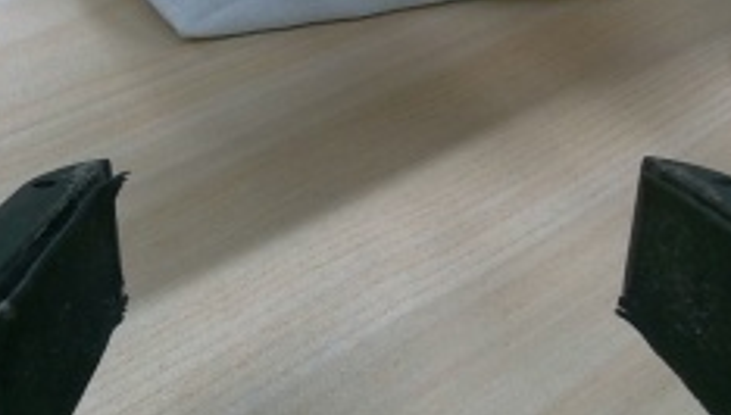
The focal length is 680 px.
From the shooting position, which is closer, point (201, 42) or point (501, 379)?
point (501, 379)

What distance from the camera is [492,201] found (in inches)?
6.26

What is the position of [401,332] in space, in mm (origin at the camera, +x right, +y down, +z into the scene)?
(7, 25, 141)

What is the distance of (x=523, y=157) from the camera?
16.6 centimetres

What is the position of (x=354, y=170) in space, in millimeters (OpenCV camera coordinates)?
(-3, -9, 159)

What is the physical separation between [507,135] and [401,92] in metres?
0.029

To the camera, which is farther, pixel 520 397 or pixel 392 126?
pixel 392 126

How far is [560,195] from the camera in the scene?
0.162 m

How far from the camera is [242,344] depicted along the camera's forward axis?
13.5 cm

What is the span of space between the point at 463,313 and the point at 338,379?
1.16 inches

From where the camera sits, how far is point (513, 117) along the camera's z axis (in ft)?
0.564

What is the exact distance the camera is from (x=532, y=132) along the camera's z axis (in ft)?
0.559

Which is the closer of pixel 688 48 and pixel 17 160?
pixel 17 160

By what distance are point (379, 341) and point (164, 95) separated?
3.12 inches

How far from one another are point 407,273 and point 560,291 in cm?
3.3

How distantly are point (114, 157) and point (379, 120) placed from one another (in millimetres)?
64

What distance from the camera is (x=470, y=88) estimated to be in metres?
0.175

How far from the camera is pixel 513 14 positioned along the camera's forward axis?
191 millimetres

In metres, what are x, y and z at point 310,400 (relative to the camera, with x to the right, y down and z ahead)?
(-0.011, 0.036, 0.132)

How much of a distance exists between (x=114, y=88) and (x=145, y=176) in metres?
0.028

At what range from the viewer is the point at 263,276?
0.143 m
